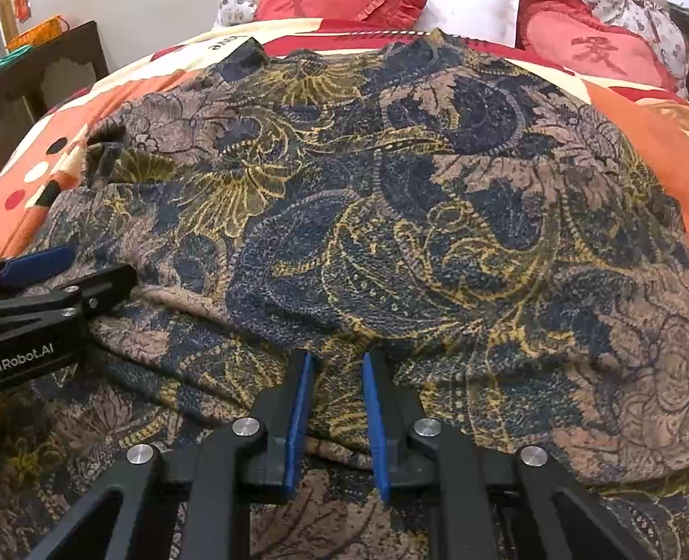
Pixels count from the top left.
Q1. how far between the patterned garment seen at (x=454, y=232) and the point at (x=430, y=128)
A1. Approximately 6.6 cm.

Q2. Can you tell how far the patterned garment seen at (x=454, y=232) is from the camera?
A2. Approximately 13.2 cm.

Q3. With the point at (x=192, y=400) as zero, what's the depth of the point at (x=426, y=4)?
A3. Approximately 38.0 cm.

